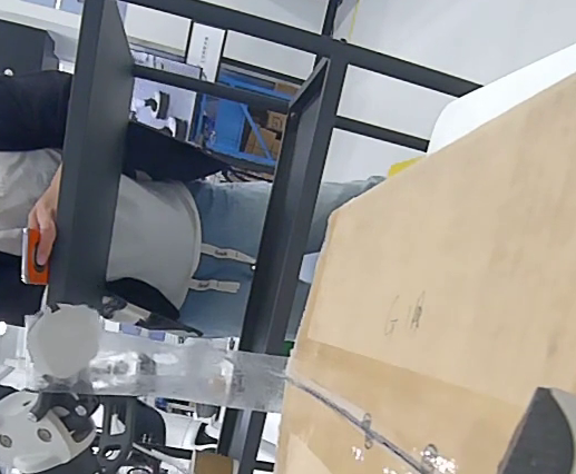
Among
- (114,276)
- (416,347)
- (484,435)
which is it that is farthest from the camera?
(114,276)

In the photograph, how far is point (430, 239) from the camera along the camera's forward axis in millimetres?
197

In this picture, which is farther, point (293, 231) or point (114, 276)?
point (114, 276)

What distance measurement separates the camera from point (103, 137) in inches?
35.07

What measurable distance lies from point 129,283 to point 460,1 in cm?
172.0

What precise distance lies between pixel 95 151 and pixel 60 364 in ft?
1.874

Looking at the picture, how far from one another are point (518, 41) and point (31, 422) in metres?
1.728

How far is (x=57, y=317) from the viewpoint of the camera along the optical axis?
1.163ft

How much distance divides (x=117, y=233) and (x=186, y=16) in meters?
0.459

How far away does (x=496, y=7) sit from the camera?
1.894 meters

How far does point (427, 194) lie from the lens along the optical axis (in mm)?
220

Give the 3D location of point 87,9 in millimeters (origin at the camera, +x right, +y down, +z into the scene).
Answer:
(-263, -289, 772)

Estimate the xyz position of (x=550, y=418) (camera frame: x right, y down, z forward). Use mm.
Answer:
(45, 31, 87)

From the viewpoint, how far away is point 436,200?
0.200m

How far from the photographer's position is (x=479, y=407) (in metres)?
0.142

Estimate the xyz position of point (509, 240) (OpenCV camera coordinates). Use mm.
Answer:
(60, 2, 149)

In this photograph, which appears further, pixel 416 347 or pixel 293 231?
pixel 293 231

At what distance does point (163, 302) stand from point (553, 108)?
105.7 cm

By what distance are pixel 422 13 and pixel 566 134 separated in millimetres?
2586

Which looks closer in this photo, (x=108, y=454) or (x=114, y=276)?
(x=108, y=454)

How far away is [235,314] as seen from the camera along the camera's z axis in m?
1.166

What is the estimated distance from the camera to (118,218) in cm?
105.7

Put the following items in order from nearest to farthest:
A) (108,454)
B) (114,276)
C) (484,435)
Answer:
1. (484,435)
2. (108,454)
3. (114,276)
